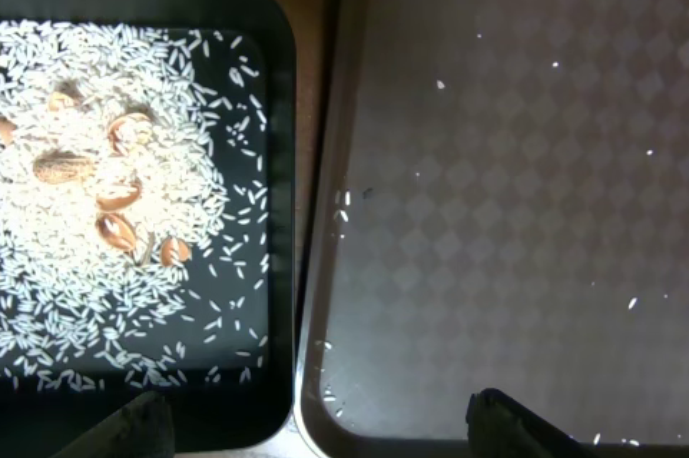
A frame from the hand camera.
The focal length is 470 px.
> To center the black tray at (6, 427) on the gripper's axis, what sideways and vertical motion is required?
(a) left: 14 cm / down: 9 cm
(b) left: 14 cm / up: 9 cm
(c) right: 14 cm / down: 9 cm
(d) right: 14 cm / up: 9 cm
a
> Looking down the gripper's axis, how far ahead of the tips is the black tray at (6, 427)?
(a) 8 cm
(b) 14 cm
a
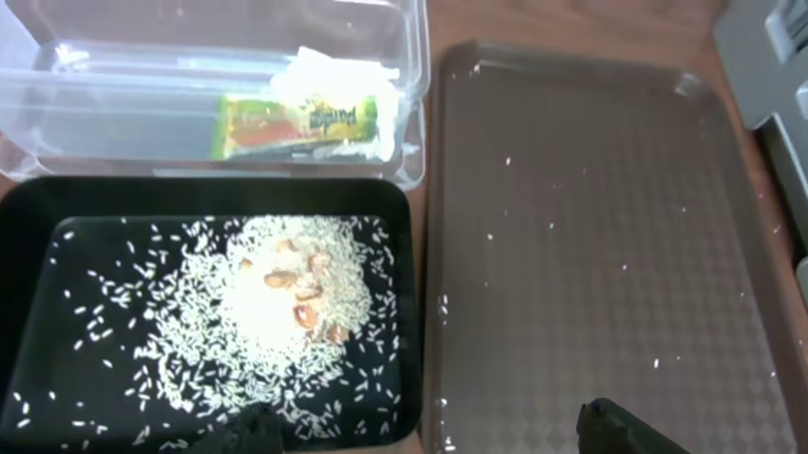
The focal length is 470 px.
> Looking down the gripper's axis, how far ahead of the tips is the black tray at (18, 326)?
(a) 18 cm
(b) 3 cm
(c) 6 cm
(d) 10 cm
a
